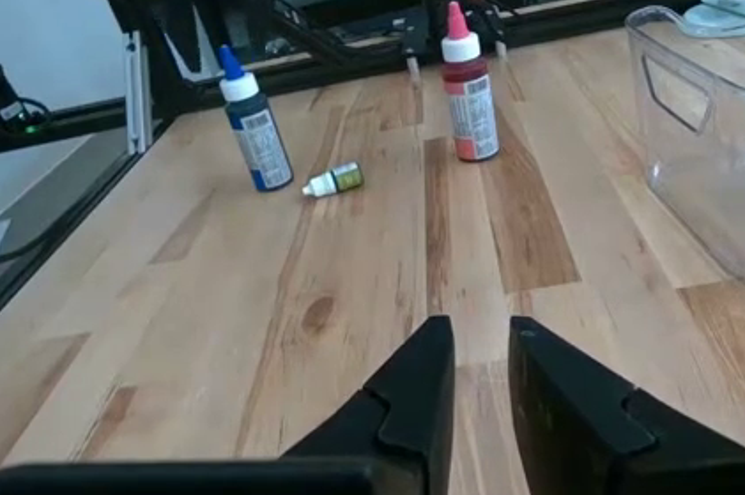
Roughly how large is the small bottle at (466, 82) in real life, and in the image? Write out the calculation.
Actual size ≈ 12.1 cm
Opposite edges: (453, 2), (479, 160)
Size in the image = √((479 - 453)² + (160 - 2)²) = 160 px
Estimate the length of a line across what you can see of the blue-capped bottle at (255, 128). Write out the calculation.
Actual size ≈ 12.0 cm
Opposite edges: (223, 46), (278, 187)
Size in the image = √((278 - 223)² + (187 - 46)²) = 151 px
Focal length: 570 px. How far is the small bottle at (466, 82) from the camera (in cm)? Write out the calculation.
Distance = focal length × actual size / size in the image = 570 × 12.1 / 160 = 43.1 cm
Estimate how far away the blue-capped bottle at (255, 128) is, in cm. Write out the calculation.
Distance = focal length × actual size / size in the image = 570 × 12.0 / 151 = 45.3 cm
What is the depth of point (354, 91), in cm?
68.4
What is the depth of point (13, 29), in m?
2.247
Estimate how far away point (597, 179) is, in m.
0.406
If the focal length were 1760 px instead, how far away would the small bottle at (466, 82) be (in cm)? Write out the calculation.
Distance = focal length × actual size / size in the image = 1760 × 12.1 / 160 = 133.1 cm
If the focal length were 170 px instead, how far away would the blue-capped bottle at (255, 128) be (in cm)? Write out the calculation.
Distance = focal length × actual size / size in the image = 170 × 12.0 / 151 = 13.5 cm
